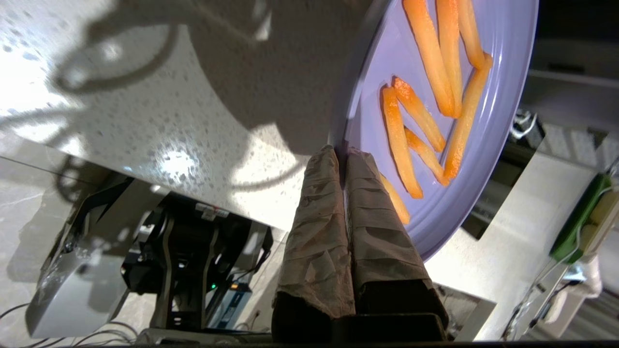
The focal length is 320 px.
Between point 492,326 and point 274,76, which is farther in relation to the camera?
point 492,326

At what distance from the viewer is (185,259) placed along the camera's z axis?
0.946m

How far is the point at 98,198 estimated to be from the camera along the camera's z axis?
76.8cm

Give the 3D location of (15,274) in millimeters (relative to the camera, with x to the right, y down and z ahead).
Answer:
(-853, 281, 899)

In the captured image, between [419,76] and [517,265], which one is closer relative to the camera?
[419,76]

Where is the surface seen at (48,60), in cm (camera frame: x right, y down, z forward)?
(-12.4, -5.5, 14.7)

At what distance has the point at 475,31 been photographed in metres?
0.188

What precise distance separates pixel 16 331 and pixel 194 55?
1.263 metres

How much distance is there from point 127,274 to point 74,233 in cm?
20.1

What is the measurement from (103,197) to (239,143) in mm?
722

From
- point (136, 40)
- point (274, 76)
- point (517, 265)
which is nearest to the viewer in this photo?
point (136, 40)

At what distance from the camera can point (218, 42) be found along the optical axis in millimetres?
188

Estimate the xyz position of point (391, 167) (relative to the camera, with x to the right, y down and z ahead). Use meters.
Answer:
(0.047, -0.006, 0.188)

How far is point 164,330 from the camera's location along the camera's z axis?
72.8cm

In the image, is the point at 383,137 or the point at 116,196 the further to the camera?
the point at 116,196

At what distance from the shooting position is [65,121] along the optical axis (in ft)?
0.521

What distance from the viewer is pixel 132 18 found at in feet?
0.522

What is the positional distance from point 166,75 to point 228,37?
0.143 ft

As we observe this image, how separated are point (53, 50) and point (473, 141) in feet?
0.867

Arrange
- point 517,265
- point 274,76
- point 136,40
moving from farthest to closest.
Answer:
point 517,265
point 274,76
point 136,40

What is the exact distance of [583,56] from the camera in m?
0.217

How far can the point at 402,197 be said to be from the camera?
208 millimetres

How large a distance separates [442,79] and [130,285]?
1034mm
